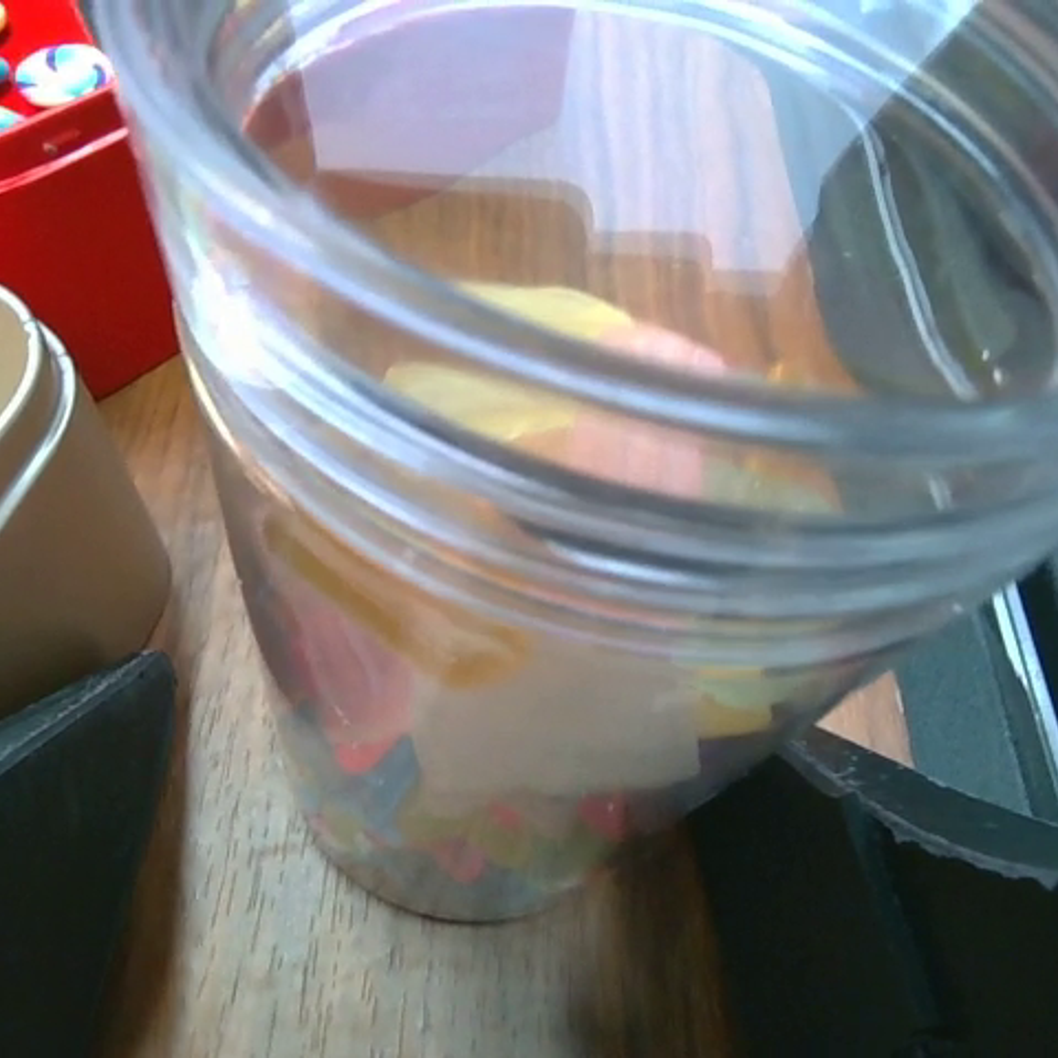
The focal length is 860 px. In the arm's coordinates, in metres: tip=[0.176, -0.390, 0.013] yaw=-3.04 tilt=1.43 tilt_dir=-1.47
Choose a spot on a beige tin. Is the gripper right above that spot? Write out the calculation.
Beige tin: pixel (36, 583)
Where the gripper would land: (421, 689)
Error right in the picture ≈ -0.051 m
Error up in the picture ≈ -0.002 m
Picture right, in the arm's axes = (cos(yaw), sin(yaw)) = (cos(-3.04), sin(-3.04)) = (-0.995, -0.101)
Picture up, in the arm's axes = (-sin(yaw), cos(yaw)) = (0.101, -0.995)
Move = error right * picture right + error up * picture up = -0.051 * (-0.995, -0.101) + (-0.002) * (0.101, -0.995) = (0.051, 0.007) m
Goal = tip + move = (0.176, -0.390) + (0.051, 0.007) = (0.227, -0.383) m
Length of the move = sqrt(0.051^2 + 0.007^2) = 0.051 m
Lined up (within 0.02 m)? 0.051 >= 0.02, so no
